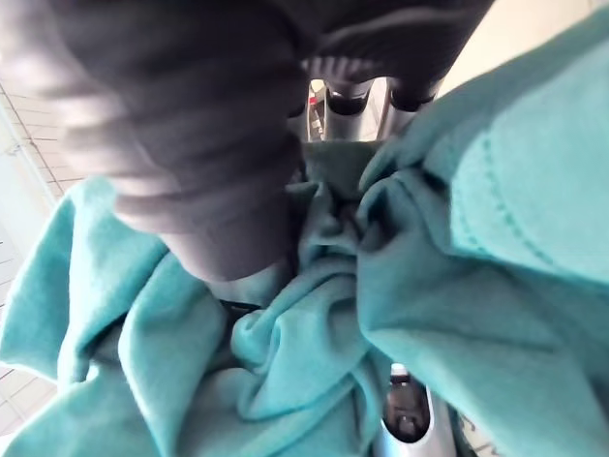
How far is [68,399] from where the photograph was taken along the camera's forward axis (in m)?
0.072

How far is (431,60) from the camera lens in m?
0.088

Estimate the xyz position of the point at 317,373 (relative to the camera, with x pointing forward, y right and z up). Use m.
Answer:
(0.065, 0.003, -0.033)

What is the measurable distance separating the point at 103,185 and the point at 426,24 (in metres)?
0.093

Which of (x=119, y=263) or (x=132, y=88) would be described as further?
(x=119, y=263)

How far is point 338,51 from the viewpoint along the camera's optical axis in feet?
0.255

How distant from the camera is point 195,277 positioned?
0.068m

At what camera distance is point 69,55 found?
4.1 cm

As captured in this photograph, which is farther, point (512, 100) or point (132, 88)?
point (512, 100)

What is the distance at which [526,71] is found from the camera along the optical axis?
73 millimetres

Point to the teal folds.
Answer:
[314, 326]

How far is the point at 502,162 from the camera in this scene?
64mm

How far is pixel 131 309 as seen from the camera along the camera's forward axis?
0.223 feet

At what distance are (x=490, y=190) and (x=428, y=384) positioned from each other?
0.148 feet

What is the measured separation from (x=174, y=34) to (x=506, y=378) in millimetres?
75

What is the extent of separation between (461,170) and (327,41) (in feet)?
0.143

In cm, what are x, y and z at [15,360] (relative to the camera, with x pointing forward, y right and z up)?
(8.2, -8.6, -3.9)
